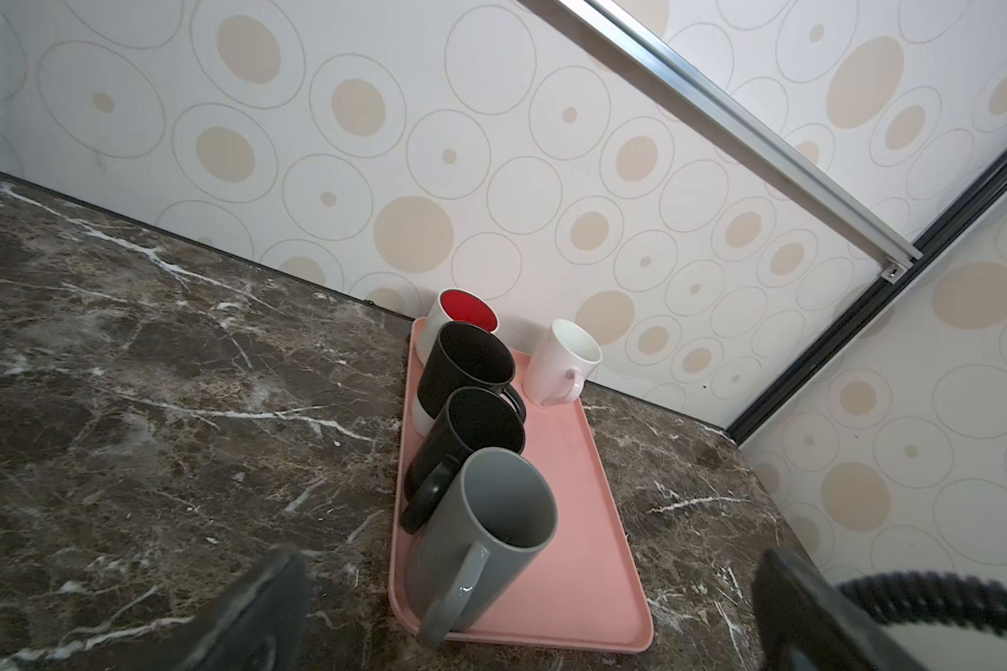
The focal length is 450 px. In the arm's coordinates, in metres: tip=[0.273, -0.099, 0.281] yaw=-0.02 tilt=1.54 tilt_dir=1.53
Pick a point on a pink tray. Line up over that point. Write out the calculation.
Pink tray: pixel (571, 603)
Going straight down, the gripper lands: below the image
Offset right in the image ≈ 0.208 m
Offset up in the image ≈ 0.190 m
Image right, in the arm's axes = (cos(yaw), sin(yaw)) = (cos(-0.02), sin(-0.02)) = (1.000, -0.020)
Image up, in the arm's axes = (-sin(yaw), cos(yaw)) = (0.020, 1.000)
Move = offset right × image right + offset up × image up = 0.208 × (1.000, -0.020) + 0.190 × (0.020, 1.000) = (0.212, 0.186) m
New position = tip + move = (0.273, -0.099) + (0.212, 0.186) = (0.485, 0.087) m
Length of the move = √(0.212² + 0.186²) = 0.282 m
Lined up before the move (within 0.02 m)? 0.282 ≥ 0.02, so no
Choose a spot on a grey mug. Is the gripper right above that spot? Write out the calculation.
Grey mug: pixel (469, 547)
Going straight down, the gripper lands: below the image
Offset right in the image ≈ 0.059 m
Offset up in the image ≈ 0.134 m
Image right, in the arm's axes = (cos(yaw), sin(yaw)) = (cos(-0.02), sin(-0.02)) = (1.000, -0.020)
Image up, in the arm's axes = (-sin(yaw), cos(yaw)) = (0.020, 1.000)
Move = offset right × image right + offset up × image up = 0.059 × (1.000, -0.020) + 0.134 × (0.020, 1.000) = (0.062, 0.133) m
New position = tip + move = (0.273, -0.099) + (0.062, 0.133) = (0.335, 0.034) m
Length of the move = √(0.062² + 0.133²) = 0.147 m
Lined up (within 0.02 m)? 0.147 ≥ 0.02, so no
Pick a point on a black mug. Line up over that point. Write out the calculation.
Black mug: pixel (478, 422)
Going straight down, the gripper lands: below the image
Offset right in the image ≈ 0.065 m
Offset up in the image ≈ 0.276 m
Image right, in the arm's axes = (cos(yaw), sin(yaw)) = (cos(-0.02), sin(-0.02)) = (1.000, -0.020)
Image up, in the arm's axes = (-sin(yaw), cos(yaw)) = (0.020, 1.000)
Move = offset right × image right + offset up × image up = 0.065 × (1.000, -0.020) + 0.276 × (0.020, 1.000) = (0.071, 0.275) m
New position = tip + move = (0.273, -0.099) + (0.071, 0.275) = (0.344, 0.176) m
Length of the move = √(0.071² + 0.275²) = 0.284 m
Lined up before the move (within 0.02 m)? 0.284 ≥ 0.02, so no
